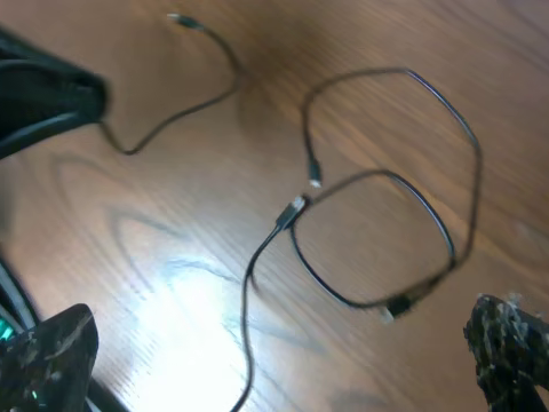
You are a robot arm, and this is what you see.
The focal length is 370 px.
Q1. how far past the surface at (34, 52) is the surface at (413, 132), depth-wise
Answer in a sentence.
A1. It's 21.8 cm farther away.

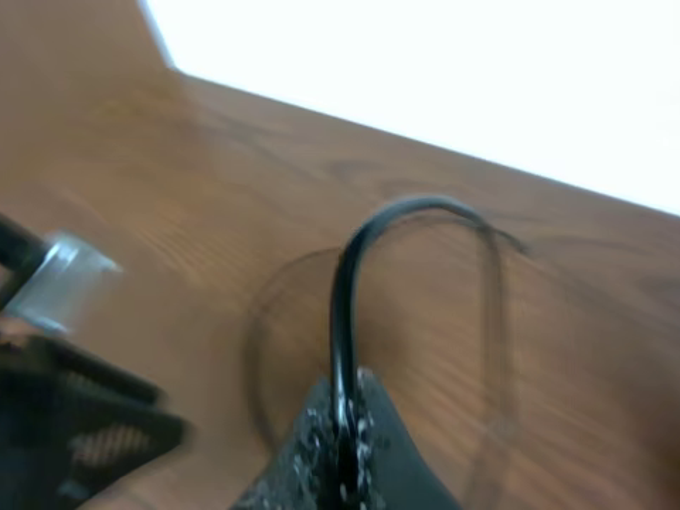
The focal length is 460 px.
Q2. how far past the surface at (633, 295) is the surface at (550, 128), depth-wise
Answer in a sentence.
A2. It's 8.4 cm farther away.

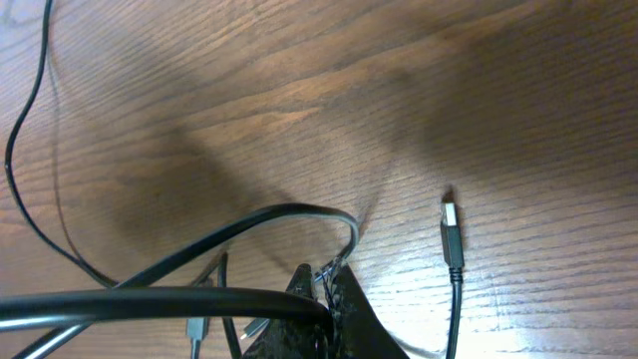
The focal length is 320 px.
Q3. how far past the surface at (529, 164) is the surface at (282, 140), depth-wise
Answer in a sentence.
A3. It's 6.0 cm farther away.

